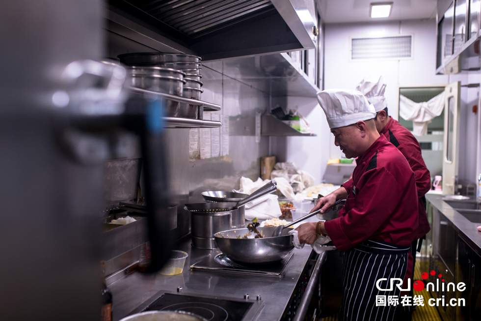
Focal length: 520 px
Tell me how long the stainless steel bowl seen at (155, 58) is, end to end.
Around 0.31 m long.
Tell me how long the white chef hat seen at (345, 107) is, end to end.
Around 0.29 m long.
Tell me how long the stainless steel wok is, end to end.
Around 0.35 m long.
Please determine how far apart the stainless steel bowl seen at (155, 58) and the white chef hat seen at (345, 107) are.
Looks like 1.03 m.
